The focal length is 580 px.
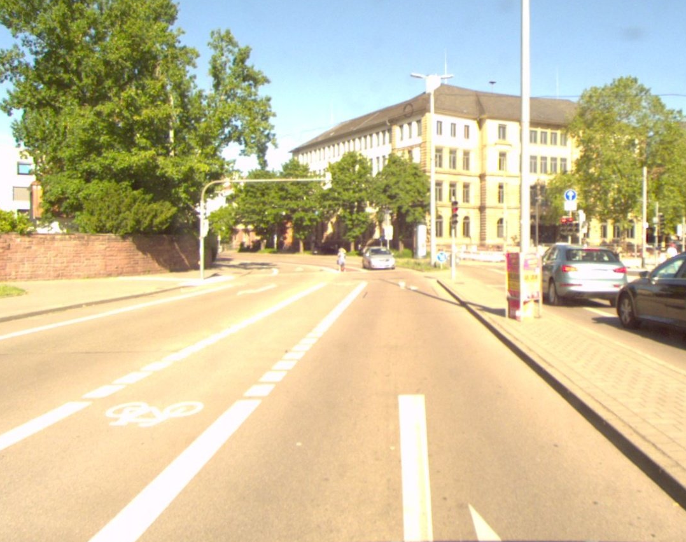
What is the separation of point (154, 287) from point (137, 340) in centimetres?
1376

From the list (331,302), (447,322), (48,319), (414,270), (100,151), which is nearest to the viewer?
(447,322)

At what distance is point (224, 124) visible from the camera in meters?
35.4

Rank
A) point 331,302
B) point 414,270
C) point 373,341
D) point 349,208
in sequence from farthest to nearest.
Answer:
point 349,208
point 414,270
point 331,302
point 373,341

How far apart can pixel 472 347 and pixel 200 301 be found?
12.0 meters

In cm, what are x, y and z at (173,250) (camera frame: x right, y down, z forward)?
(-1016, -131, 3690)

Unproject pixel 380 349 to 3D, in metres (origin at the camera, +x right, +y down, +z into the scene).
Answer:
(0.68, 1.29, 9.58)

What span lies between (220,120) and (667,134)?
4621 cm

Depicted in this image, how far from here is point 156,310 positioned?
17.2m

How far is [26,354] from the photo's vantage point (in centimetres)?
1050

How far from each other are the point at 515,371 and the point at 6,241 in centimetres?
2606

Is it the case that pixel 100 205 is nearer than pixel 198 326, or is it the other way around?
pixel 198 326

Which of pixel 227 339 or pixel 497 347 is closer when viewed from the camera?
pixel 497 347

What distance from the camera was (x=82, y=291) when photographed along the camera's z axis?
2298 cm

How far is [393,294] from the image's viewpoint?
64.2 ft

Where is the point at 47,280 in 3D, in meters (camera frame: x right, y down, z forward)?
(-13.62, 0.39, 28.78)

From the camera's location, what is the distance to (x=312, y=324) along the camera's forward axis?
13.1 metres

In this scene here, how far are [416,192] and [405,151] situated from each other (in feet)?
22.7

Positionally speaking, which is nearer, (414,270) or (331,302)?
(331,302)

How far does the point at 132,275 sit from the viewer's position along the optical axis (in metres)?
33.2

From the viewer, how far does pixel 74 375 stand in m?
8.64

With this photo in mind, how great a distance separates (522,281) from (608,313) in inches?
181

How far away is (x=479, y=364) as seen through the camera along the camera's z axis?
8.04 m
